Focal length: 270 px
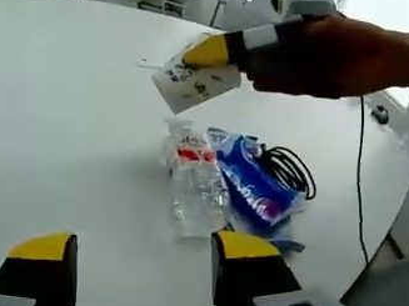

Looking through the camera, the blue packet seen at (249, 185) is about 346 mm away.
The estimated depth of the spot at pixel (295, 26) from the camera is 230 mm.
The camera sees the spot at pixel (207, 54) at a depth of 249 mm.
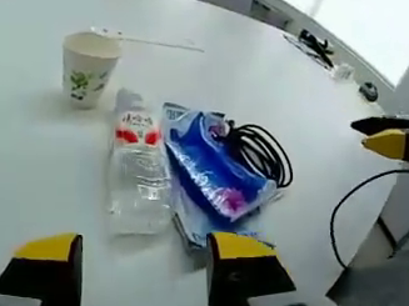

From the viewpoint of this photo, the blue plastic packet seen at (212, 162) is 306 mm away.
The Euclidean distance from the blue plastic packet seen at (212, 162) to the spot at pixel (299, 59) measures 1048 mm.
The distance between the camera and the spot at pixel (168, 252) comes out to 237 mm.
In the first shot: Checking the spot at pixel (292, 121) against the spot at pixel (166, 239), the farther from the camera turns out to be the spot at pixel (292, 121).
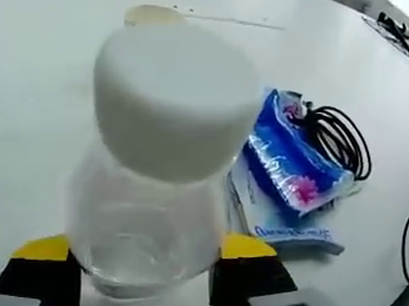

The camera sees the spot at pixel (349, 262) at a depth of 232 mm.
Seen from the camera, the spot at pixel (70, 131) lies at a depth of 235 mm.
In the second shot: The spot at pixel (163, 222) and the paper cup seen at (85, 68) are 188 mm apart.
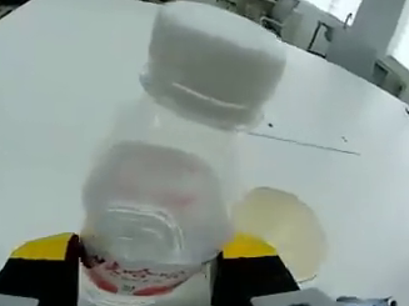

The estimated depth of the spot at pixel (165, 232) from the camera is 79 mm.
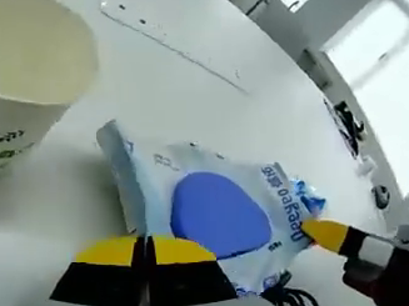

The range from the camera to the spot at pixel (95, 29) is 230 mm.
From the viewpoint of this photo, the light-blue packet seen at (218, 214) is 184 mm away.
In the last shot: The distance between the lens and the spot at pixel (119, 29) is 262 mm.
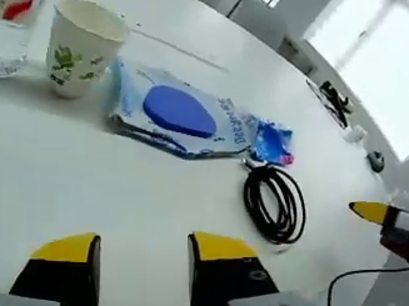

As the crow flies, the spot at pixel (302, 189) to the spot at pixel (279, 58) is 1003 mm.
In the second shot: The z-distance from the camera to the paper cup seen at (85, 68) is 262 mm.
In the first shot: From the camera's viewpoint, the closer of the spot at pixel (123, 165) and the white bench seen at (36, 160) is the white bench seen at (36, 160).
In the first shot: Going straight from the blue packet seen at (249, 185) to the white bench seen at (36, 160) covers 264 mm.
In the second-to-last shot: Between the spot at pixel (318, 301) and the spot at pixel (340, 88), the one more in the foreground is the spot at pixel (318, 301).
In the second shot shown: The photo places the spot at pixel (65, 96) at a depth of 295 mm.
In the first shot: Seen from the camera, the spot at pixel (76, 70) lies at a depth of 423 mm.
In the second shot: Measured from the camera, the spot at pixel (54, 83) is 313 mm away.
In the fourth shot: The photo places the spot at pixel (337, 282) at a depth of 232 mm.
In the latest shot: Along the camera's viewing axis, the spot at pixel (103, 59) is 205 mm out.
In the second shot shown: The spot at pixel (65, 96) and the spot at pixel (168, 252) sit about 227 mm from each other.
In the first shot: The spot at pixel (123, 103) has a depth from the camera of 410 mm.
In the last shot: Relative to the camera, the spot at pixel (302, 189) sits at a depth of 463 mm.
